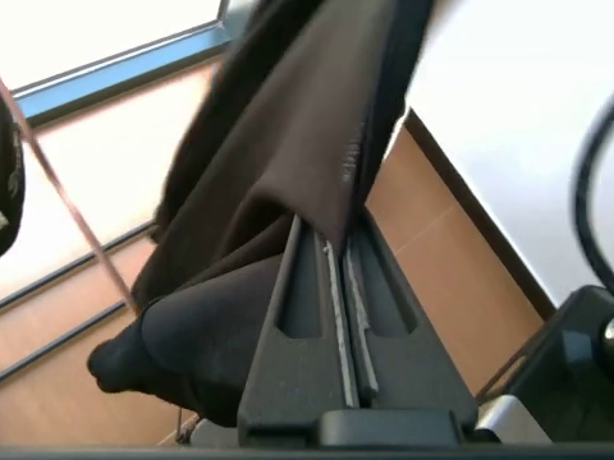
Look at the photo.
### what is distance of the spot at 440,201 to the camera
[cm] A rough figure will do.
I'd say 163 cm.

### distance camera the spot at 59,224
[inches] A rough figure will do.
About 46 in.

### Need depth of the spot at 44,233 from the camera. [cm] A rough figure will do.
Its depth is about 114 cm.

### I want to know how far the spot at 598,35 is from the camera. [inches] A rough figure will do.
Looks like 42 in.

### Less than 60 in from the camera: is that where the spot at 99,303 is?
yes

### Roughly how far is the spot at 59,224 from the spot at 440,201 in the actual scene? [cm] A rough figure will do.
It's about 131 cm.

